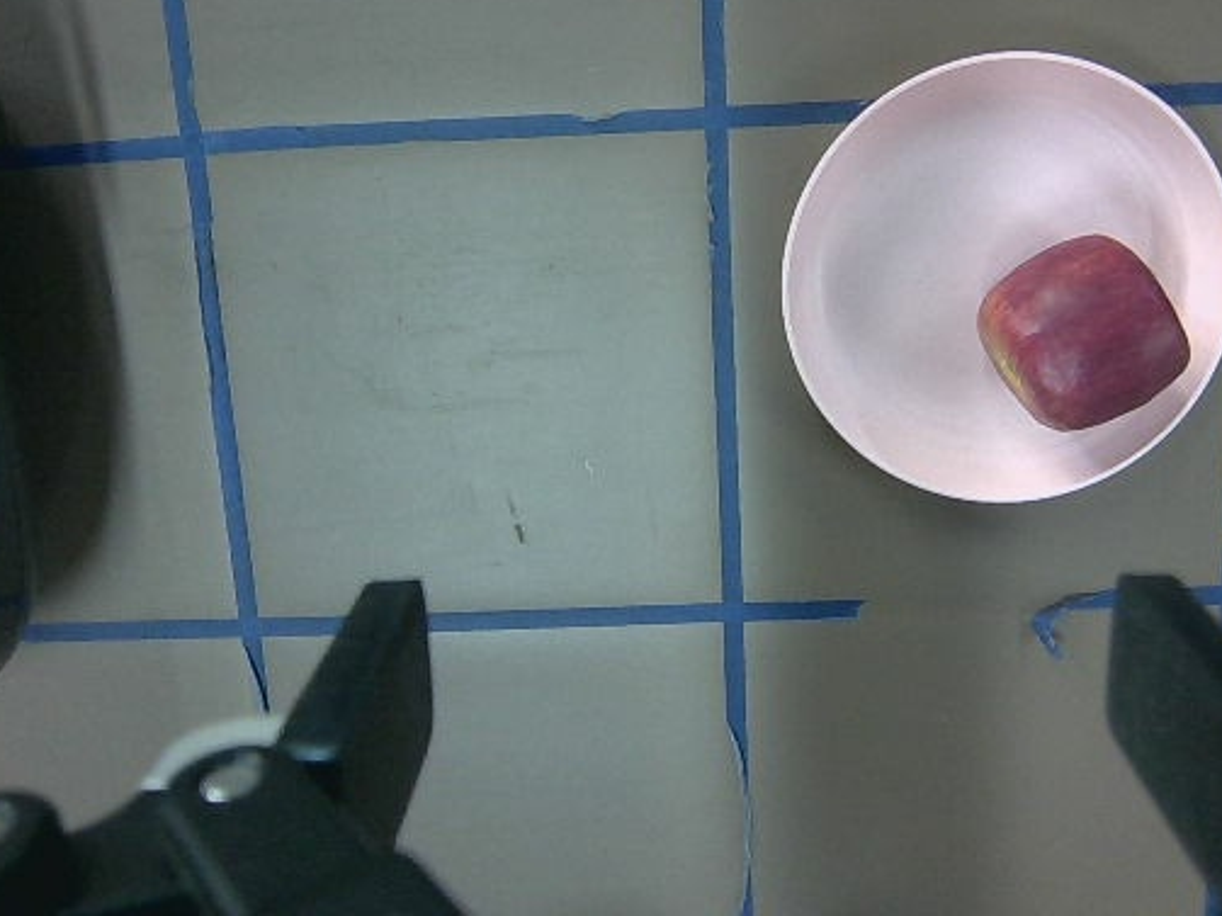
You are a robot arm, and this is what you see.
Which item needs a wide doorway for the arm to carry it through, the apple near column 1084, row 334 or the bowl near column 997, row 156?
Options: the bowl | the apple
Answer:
the bowl
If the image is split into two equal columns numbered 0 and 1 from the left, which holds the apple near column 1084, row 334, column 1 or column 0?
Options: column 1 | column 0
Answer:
column 1
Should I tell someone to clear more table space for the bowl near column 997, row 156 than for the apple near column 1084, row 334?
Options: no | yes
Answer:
yes
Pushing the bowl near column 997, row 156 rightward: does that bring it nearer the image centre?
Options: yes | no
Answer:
no
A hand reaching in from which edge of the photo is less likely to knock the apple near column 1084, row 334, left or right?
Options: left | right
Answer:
left
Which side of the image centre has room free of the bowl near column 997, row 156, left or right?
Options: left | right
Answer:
left
